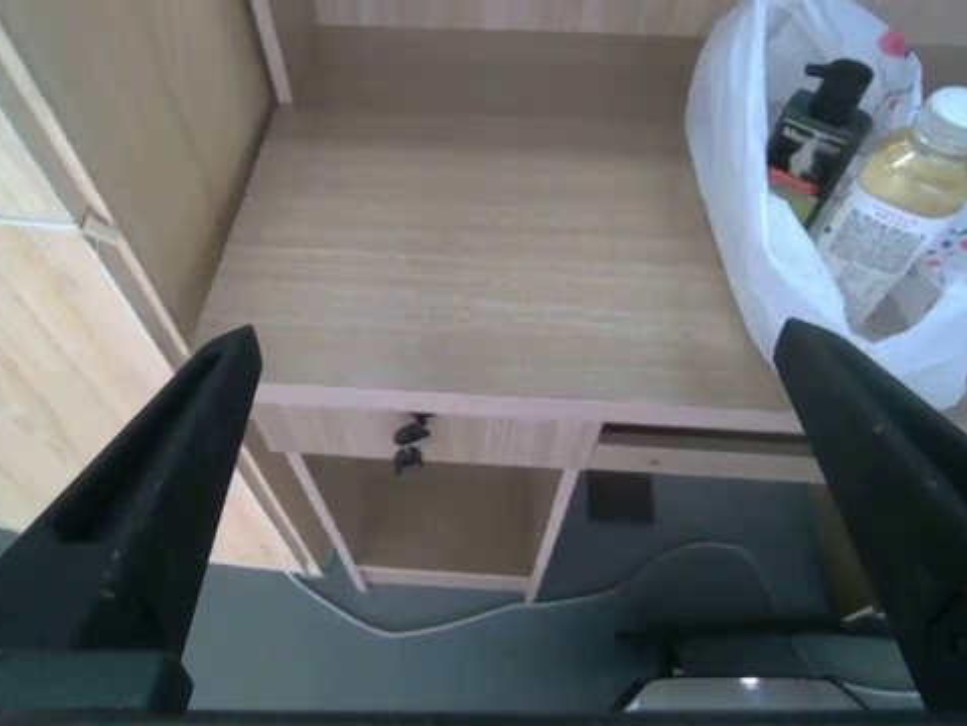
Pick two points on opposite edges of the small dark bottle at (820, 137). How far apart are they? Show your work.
Physical size ~ 6.1 cm
Opposite edges: (780, 115), (852, 155)
Size in the image = sqrt((852 - 780)**2 + (155 - 115)**2) = 82 px
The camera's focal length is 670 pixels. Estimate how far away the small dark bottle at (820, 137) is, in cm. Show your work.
Depth = focal length * physical size / size in the image = 670 * 6.1 / 82 = 49.8 cm
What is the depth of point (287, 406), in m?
0.539
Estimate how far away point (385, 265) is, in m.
0.545
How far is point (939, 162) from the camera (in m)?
0.390
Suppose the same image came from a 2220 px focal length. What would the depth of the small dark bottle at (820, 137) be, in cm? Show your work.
Depth = focal length * physical size / size in the image = 2220 * 6.1 / 82 = 165.1 cm
